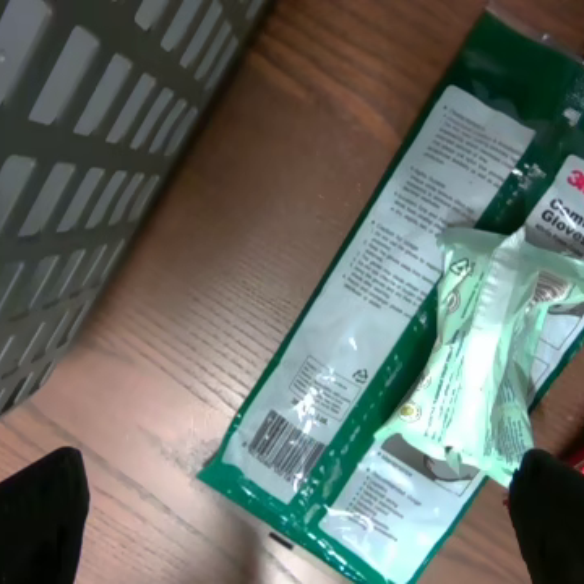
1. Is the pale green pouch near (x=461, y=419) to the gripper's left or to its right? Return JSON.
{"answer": "right"}
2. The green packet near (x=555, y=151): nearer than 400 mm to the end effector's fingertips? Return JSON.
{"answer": true}
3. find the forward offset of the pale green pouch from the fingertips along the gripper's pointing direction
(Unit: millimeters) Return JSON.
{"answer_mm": 124}
